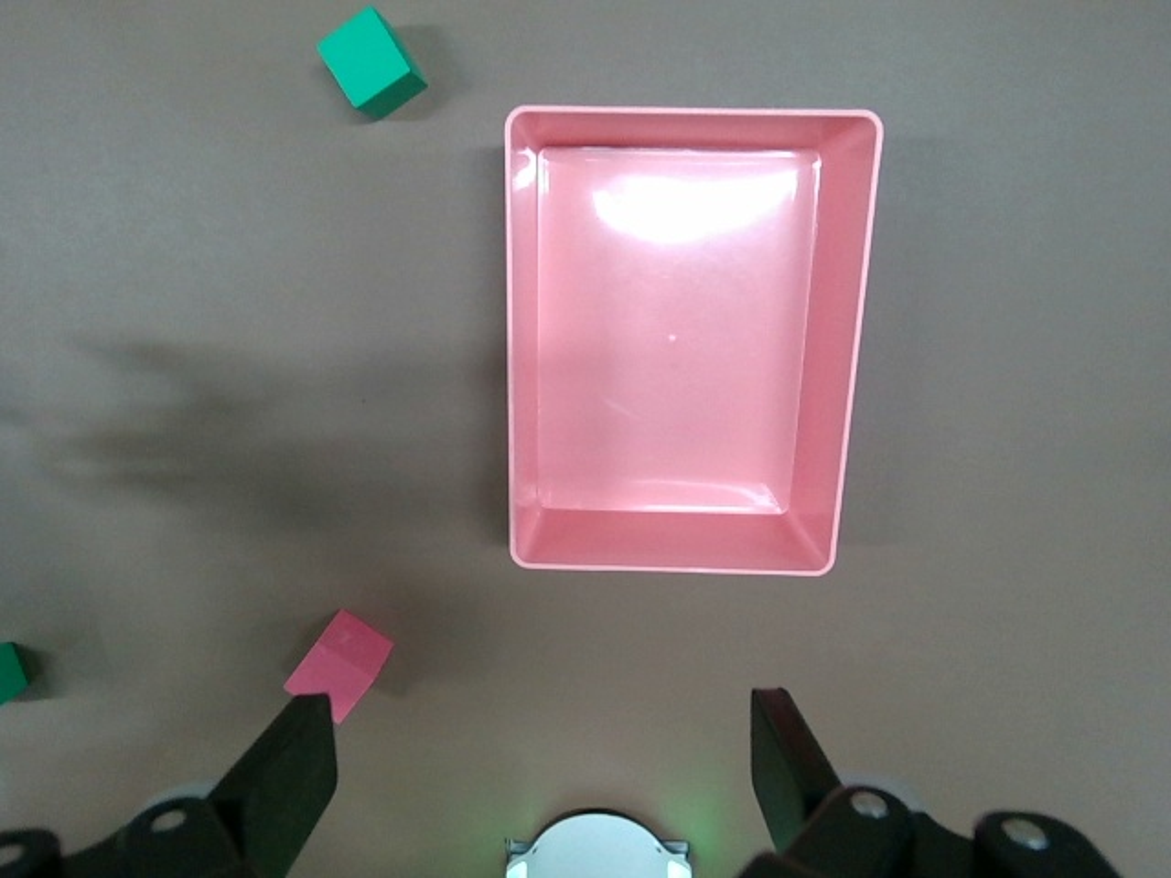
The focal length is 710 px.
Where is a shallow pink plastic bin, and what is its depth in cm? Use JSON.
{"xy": [688, 246], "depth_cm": 56.2}
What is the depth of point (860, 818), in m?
0.100
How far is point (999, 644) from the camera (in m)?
0.648
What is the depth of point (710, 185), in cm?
54.9
